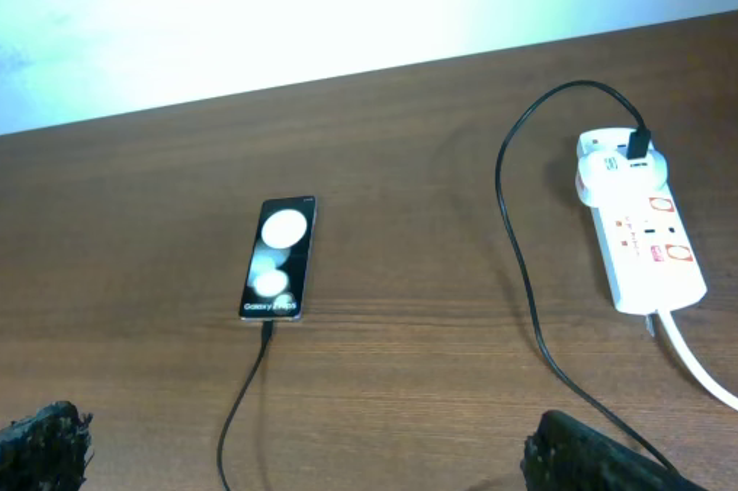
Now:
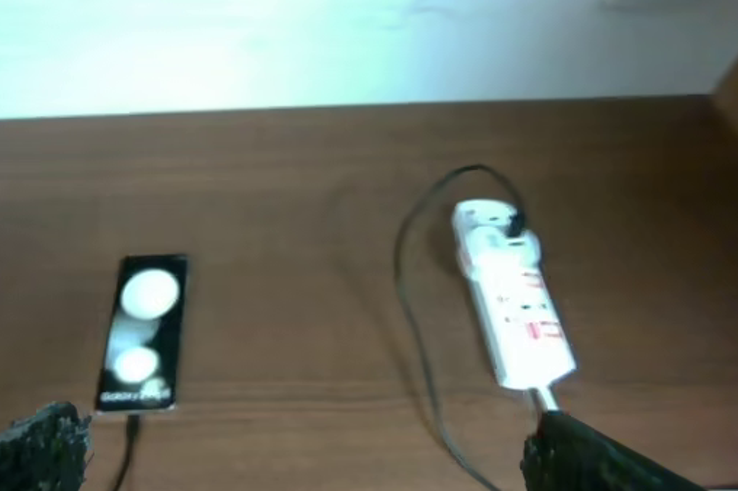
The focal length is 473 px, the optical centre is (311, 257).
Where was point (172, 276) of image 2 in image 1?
[301, 214]
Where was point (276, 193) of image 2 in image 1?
[395, 141]
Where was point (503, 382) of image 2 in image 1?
[617, 306]
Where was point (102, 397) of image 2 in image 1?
[245, 307]
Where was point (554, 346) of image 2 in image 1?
[681, 269]
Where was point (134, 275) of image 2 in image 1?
[271, 214]
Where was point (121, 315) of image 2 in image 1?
[261, 245]
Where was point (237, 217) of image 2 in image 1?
[359, 164]
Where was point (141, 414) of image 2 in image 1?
[273, 321]
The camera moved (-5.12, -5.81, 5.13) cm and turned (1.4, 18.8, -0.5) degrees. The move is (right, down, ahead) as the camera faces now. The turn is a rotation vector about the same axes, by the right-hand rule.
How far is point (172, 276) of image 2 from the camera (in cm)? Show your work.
In image 1: (301, 214)
Lens distortion: small
With the camera's turn undone = (301, 214) rotated by (-1.4, -18.8, 0.5) degrees = (139, 223)
Shift in y = 223 − 276 = -53 px
Pixels from centre = 223 − 257 = -34 px
Depth = (focal length × move down − pixels from centre × move ahead) ÷ shift = (473 × (-5.81) − (-34) × 5.13) ÷ (-53) = (-2748.13 − (-174.42)) ÷ (-53) = -2573.71 ÷ (-53) = 48.6 cm
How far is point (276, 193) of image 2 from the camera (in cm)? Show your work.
In image 1: (395, 141)
Lens distortion: small
With the camera's turn undone = (395, 141) rotated by (-1.4, -18.8, 0.5) degrees = (239, 154)
Shift in y = 154 − 193 = -39 px
Pixels from centre = 154 − 257 = -103 px
Depth = (focal length × move down − pixels from centre × move ahead) ÷ shift = (473 × (-5.81) − (-103) × 5.13) ÷ (-39) = (-2748.13 − (-528.39)) ÷ (-39) = -2219.74 ÷ (-39) = 56.9 cm
